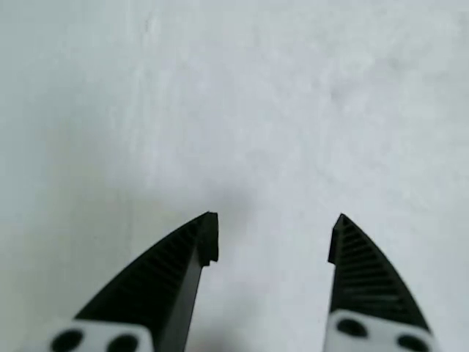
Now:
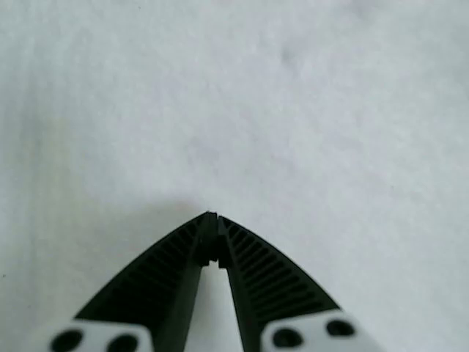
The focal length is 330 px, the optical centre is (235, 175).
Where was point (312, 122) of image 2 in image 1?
[353, 148]
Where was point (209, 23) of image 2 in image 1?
[278, 63]
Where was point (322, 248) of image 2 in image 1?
hidden
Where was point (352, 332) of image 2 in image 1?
on the gripper
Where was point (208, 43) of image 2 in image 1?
[275, 79]
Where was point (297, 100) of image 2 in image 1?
[342, 129]
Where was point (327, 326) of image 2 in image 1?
on the gripper
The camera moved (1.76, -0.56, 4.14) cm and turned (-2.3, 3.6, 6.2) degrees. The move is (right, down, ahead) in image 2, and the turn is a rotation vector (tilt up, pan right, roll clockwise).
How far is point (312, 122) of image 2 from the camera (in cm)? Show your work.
Match in image 1: (353, 148)
Lens distortion: small
With the camera's turn undone = (353, 148) rotated by (2.3, -3.6, -6.2) degrees = (326, 124)
Shift in x = 326 − 312 = 14 px
Pixels from centre = 326 − 235 = 91 px
Depth = (focal length × move right − pixels from centre × move ahead) ÷ shift = (330 × 1.76 − 91 × 4.14) ÷ 14 = (580.8 − 376.74) ÷ 14 = 204.06 ÷ 14 = 14.6 cm
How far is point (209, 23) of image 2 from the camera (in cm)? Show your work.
Match in image 1: (278, 63)
Lens distortion: small
With the camera's turn undone = (278, 63) rotated by (2.3, -3.6, -6.2) degrees = (244, 46)
Shift in x = 244 − 209 = 35 px
Pixels from centre = 244 − 235 = 9 px
Depth = (focal length × move right − pixels from centre × move ahead) ÷ shift = (330 × 1.76 − 9 × 4.14) ÷ 35 = (580.8 − 37.26) ÷ 35 = 543.54 ÷ 35 = 15.5 cm
